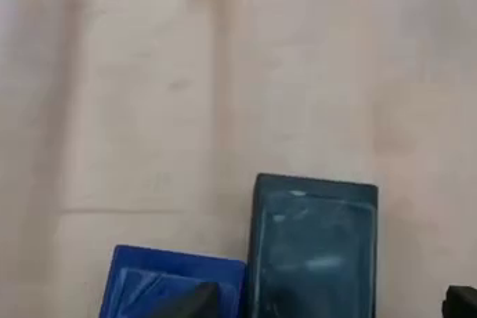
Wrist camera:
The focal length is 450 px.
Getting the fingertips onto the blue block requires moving 41 millimetres left, 9 millimetres up and 6 millimetres back.
